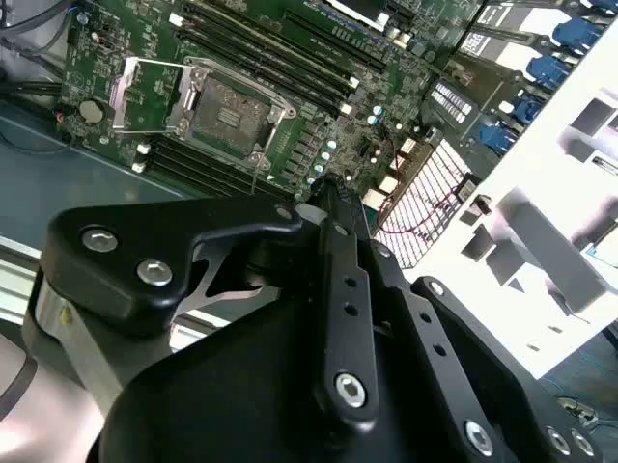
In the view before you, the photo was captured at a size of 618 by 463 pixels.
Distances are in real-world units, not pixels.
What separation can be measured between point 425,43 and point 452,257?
0.592ft

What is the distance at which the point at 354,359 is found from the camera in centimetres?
7.2

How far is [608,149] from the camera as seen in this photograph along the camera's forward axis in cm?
35.7

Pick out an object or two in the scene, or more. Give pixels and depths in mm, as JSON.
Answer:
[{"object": "socket", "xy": [228, 106], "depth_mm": 334}]

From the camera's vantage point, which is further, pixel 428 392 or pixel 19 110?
pixel 19 110

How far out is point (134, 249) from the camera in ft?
0.256

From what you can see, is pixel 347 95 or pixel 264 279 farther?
pixel 347 95

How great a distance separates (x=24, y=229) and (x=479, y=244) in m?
0.391

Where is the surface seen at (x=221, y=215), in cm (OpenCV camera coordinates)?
(-2.3, -0.3, 10.2)

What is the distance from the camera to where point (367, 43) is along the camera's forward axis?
305mm

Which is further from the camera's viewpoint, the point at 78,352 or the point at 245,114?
the point at 245,114

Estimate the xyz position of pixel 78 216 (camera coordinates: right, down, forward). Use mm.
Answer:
(-48, -3, 79)

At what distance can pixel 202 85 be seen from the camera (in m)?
0.325

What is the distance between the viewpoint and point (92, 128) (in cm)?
35.2

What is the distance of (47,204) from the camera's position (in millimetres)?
288

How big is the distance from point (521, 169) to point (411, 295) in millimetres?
135

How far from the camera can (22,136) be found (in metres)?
0.337

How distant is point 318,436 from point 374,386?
0.013 metres
